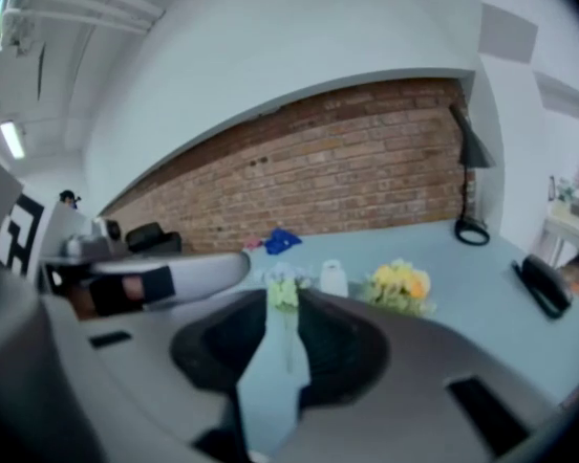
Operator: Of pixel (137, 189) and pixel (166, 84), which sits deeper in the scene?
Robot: pixel (137, 189)
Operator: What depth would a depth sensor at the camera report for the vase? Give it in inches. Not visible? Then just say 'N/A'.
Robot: 13.6
